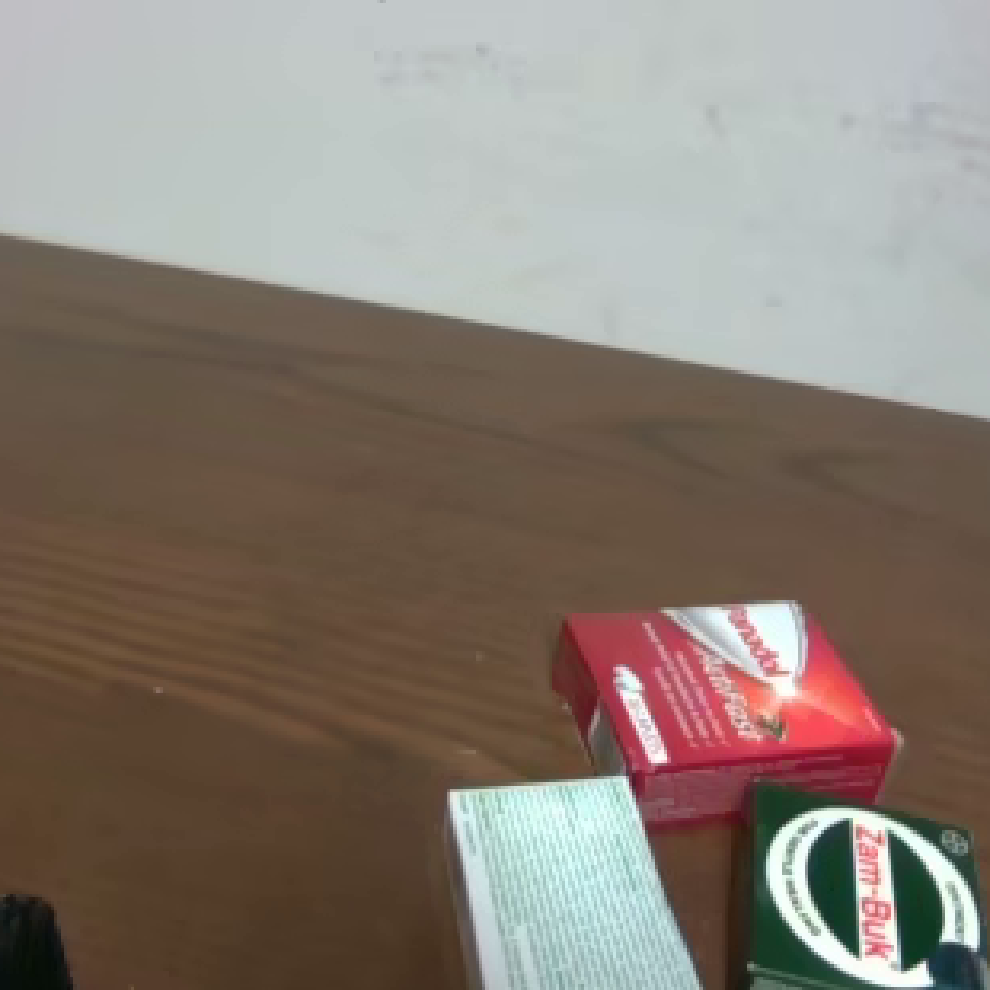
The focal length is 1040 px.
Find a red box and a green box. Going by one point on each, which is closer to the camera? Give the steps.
Red box: at (713, 700), depth ~ 32.5 cm
Green box: at (863, 972), depth ~ 25.2 cm
Compare the depths: 25.2 < 32.5
Closer: green box
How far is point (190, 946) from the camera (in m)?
0.260
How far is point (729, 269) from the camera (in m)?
0.566
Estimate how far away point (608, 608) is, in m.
0.401
